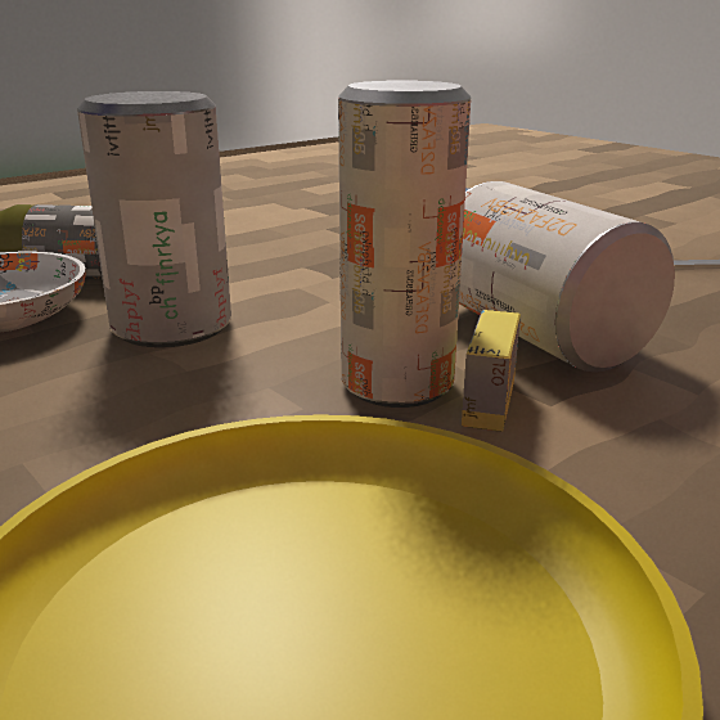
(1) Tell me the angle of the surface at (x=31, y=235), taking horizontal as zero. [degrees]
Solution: 65
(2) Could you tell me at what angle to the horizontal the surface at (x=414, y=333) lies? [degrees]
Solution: 90
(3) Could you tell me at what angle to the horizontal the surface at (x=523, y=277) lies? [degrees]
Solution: 75
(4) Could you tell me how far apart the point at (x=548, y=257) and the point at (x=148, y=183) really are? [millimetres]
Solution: 190
